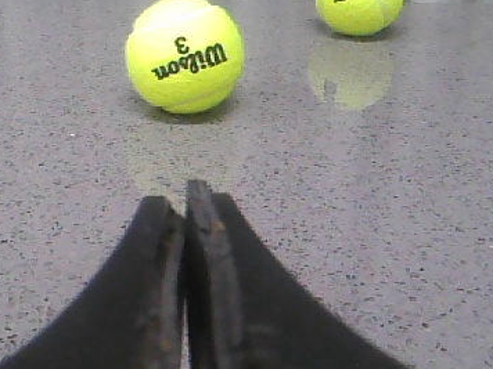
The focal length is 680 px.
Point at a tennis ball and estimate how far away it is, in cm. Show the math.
Location: (184, 54)
Opposite edges: (125, 54), (244, 54)
Apparent size = 244 − 125 = 119 px
Real size ≈ 6.7 cm
Depth = focal length × real size ÷ apparent size = 680 × 6.7 ÷ 119 = 38.3 cm
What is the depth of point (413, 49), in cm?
52.0
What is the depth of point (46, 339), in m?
0.07
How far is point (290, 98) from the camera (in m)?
0.42
